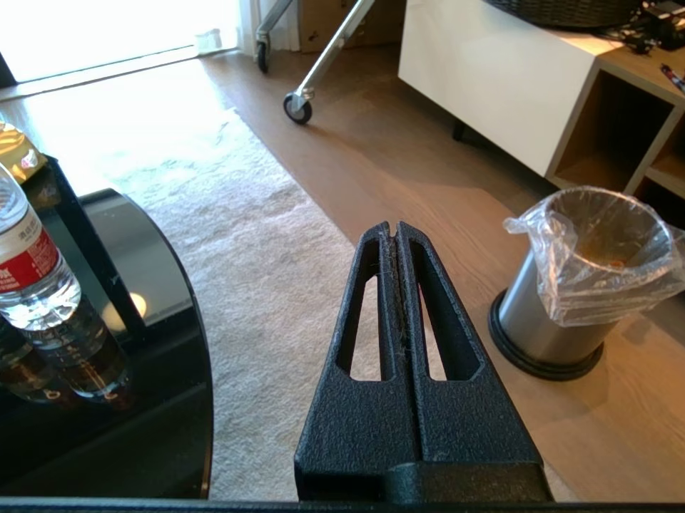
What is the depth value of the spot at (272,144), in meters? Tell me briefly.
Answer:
The depth of the spot at (272,144) is 1.410 m.
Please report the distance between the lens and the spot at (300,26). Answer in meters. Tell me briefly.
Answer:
The depth of the spot at (300,26) is 1.837 m.
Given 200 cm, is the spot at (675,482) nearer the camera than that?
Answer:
Yes.
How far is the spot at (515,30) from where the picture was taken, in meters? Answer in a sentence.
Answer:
The estimated depth of the spot at (515,30) from the camera is 1.038 m.
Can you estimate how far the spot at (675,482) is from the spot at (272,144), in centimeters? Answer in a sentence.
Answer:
The segment joining the spot at (272,144) and the spot at (675,482) has a length of 123.8 cm.
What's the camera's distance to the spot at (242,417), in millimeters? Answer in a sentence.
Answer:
In camera coordinates, the spot at (242,417) has a depth of 820 mm.
